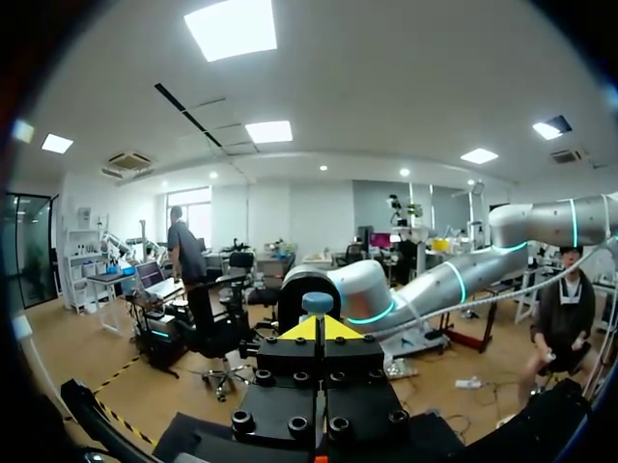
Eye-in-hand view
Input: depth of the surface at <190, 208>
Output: 4.63 m
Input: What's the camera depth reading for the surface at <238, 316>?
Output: 1.45 m
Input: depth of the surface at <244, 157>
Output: 3.17 m
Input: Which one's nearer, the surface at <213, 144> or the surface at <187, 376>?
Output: The surface at <187, 376>
